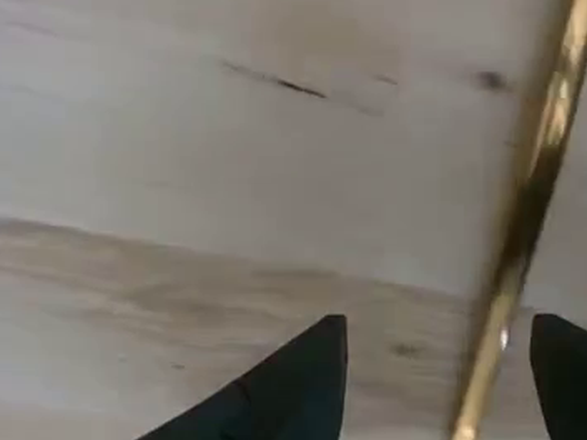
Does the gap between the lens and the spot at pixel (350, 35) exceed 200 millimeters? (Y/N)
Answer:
N
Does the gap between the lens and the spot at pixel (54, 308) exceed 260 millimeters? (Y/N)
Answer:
N
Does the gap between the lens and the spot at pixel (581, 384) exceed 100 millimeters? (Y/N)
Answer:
N
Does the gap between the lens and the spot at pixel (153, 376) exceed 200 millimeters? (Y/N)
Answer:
N
